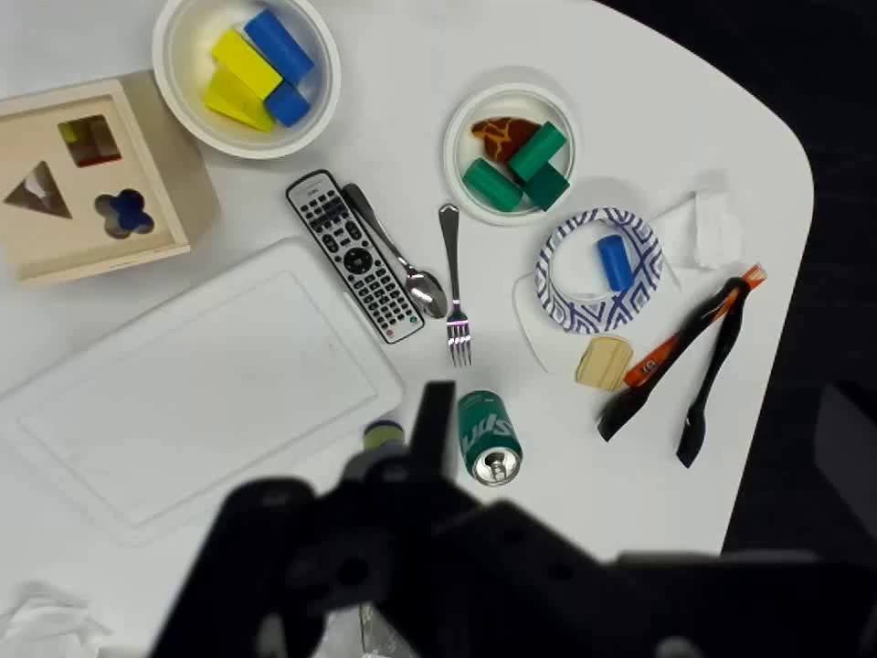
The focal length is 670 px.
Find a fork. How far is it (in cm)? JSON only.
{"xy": [449, 213], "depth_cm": 72.7}
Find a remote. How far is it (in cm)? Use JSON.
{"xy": [332, 220], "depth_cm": 68.3}
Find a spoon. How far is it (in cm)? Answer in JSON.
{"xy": [420, 284], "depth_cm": 74.5}
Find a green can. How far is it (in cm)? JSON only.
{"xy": [490, 446], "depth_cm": 72.9}
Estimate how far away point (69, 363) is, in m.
0.59
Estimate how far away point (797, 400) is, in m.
2.09
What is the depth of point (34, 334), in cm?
68.8
